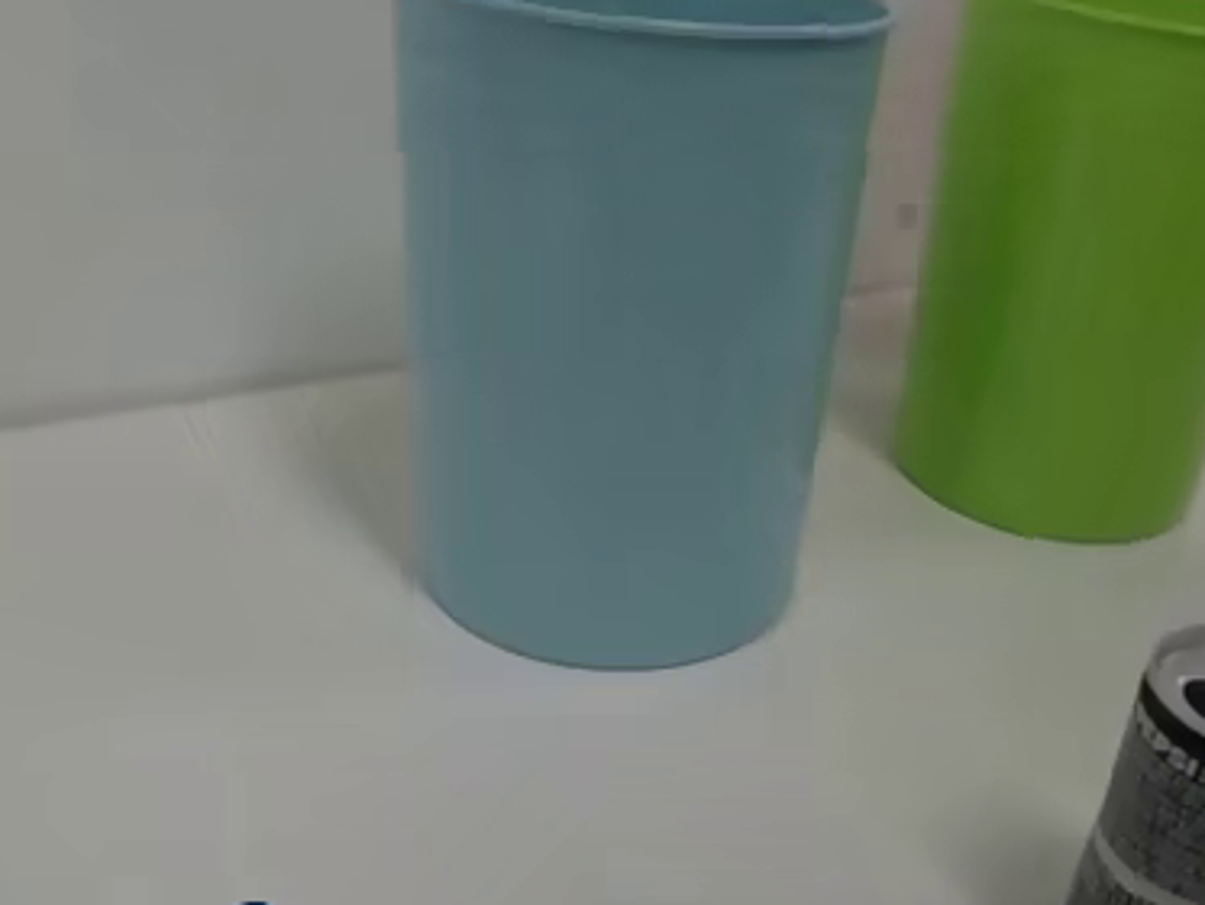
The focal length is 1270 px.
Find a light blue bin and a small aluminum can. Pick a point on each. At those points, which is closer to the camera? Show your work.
Light blue bin: at (631, 295), depth ≈ 38.3 cm
Small aluminum can: at (1200, 829), depth ≈ 31.1 cm
Comparison: 31.1 < 38.3
Answer: small aluminum can
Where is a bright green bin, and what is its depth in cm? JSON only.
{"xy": [1106, 250], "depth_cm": 51.3}
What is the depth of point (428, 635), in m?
0.474
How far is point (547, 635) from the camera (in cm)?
45.7
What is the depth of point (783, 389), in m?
0.429
